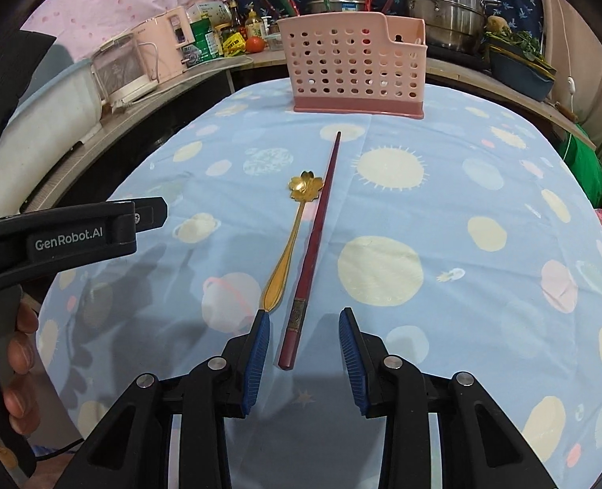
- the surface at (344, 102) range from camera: 28.9 cm.
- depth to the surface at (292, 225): 18.0 cm.
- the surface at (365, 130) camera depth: 25.5 cm.
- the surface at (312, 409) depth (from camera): 10.2 cm.
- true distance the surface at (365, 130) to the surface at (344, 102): 7.1 cm.
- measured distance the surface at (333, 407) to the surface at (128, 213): 12.6 cm.
